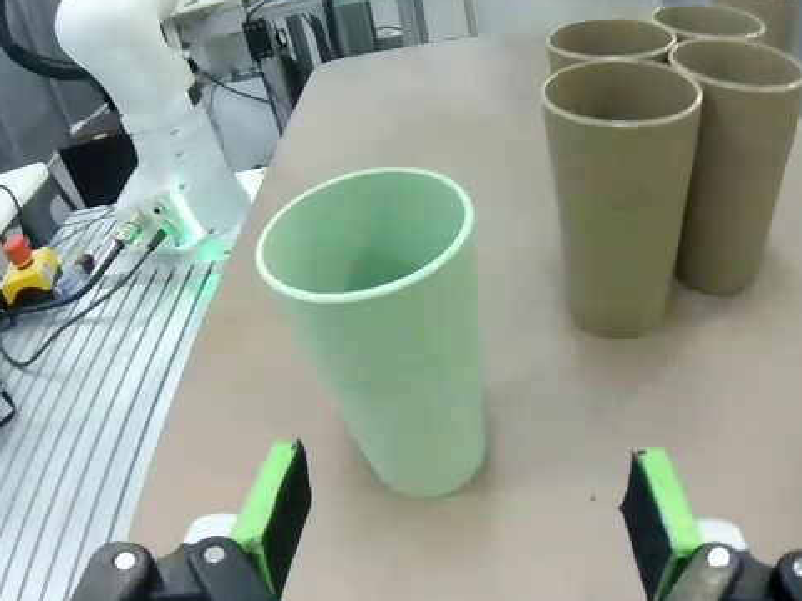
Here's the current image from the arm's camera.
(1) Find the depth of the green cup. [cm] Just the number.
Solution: 21.3
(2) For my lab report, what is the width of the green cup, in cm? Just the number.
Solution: 7.4
